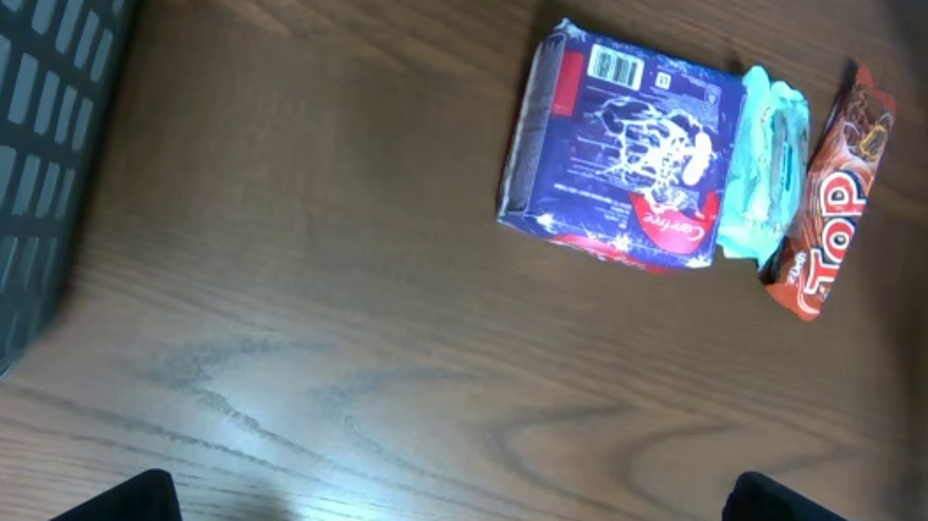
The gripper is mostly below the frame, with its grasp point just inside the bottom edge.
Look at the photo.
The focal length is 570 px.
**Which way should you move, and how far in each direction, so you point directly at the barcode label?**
0.10 meters right / 0.05 meters up

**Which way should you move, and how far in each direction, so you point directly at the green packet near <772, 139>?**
0.21 meters right / 0.00 meters up

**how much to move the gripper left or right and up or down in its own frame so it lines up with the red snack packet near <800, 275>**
0.25 meters right / 0.09 meters down

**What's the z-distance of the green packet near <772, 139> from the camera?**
0.37 meters

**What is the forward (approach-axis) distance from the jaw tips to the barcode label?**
0.28 meters

